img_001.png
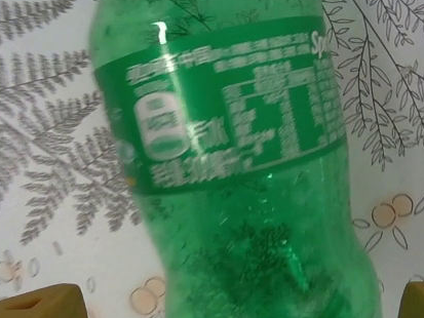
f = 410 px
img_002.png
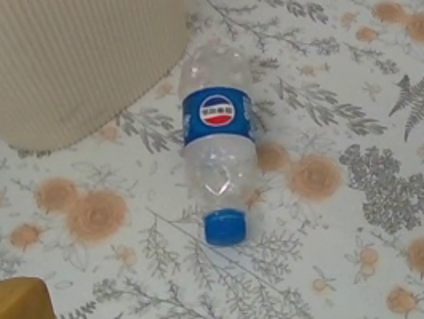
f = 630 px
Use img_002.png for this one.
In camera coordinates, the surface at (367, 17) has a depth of 591 millimeters.
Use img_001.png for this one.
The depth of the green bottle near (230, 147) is 84 millimeters.
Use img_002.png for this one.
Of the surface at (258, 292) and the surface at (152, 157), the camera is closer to the surface at (258, 292).
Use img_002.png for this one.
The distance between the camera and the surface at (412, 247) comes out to 463 millimeters.
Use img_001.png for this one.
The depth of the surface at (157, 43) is 82 millimeters.
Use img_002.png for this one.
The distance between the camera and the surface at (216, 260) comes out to 481 millimeters.
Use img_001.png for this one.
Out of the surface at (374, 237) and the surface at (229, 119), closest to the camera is the surface at (229, 119).
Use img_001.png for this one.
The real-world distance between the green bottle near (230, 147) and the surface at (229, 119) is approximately 6 millimeters.
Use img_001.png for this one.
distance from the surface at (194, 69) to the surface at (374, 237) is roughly 105 millimeters
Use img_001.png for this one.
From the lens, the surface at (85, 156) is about 147 millimeters away.
